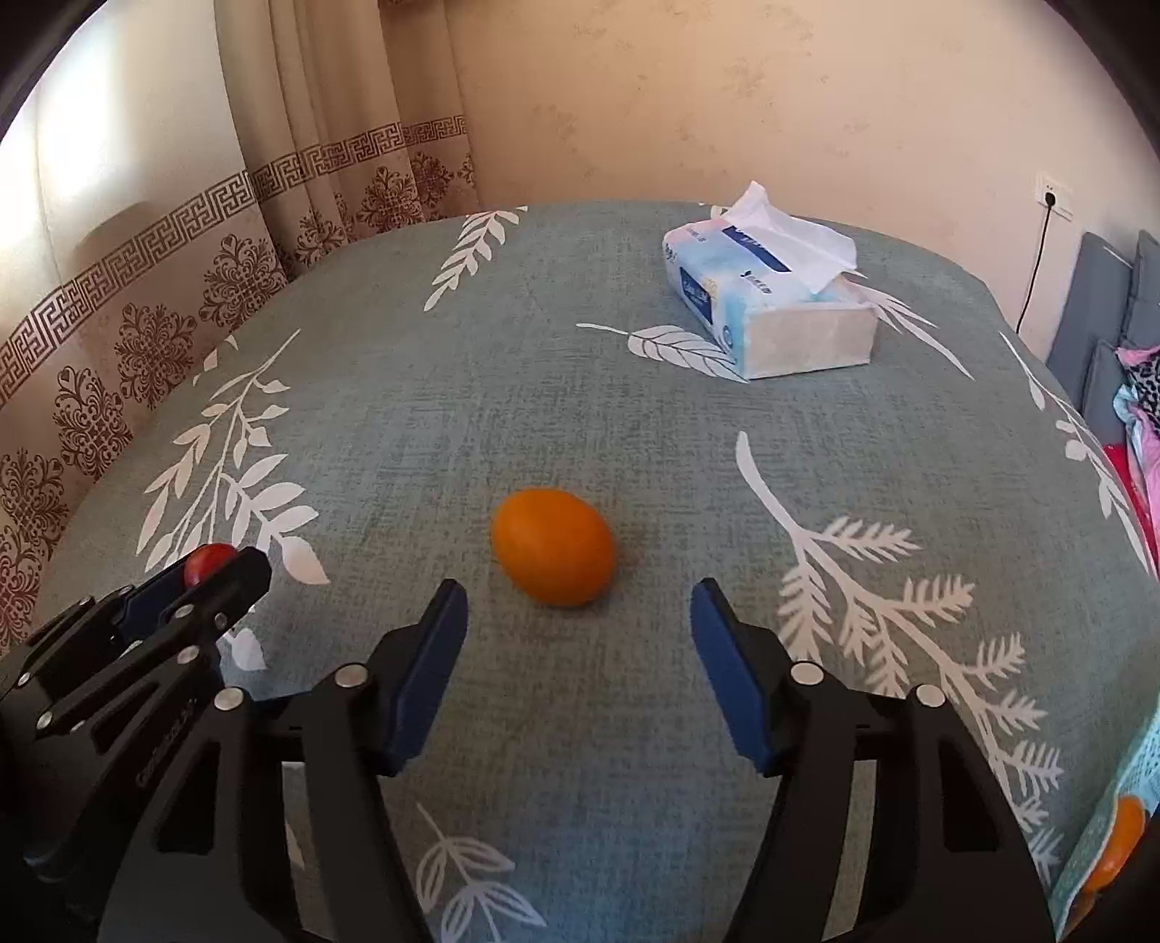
* **grip width for the orange fruit at (555, 545) (cm):** 4.2
* **distant one of the tissue box, the orange fruit at (555, 545):** tissue box
* **measured depth of the red fruit at (207, 559) (cm):** 11.8
